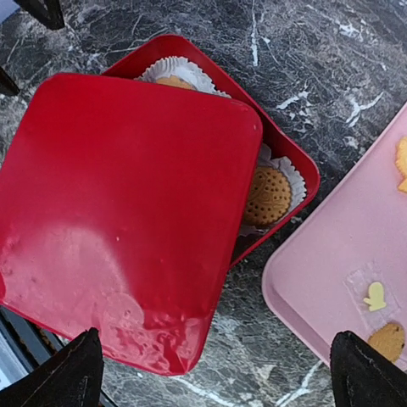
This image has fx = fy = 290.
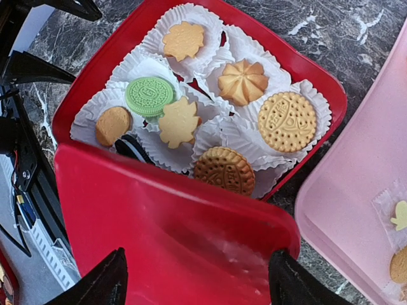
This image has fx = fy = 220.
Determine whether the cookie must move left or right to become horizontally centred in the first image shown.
left
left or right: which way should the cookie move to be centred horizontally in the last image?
left
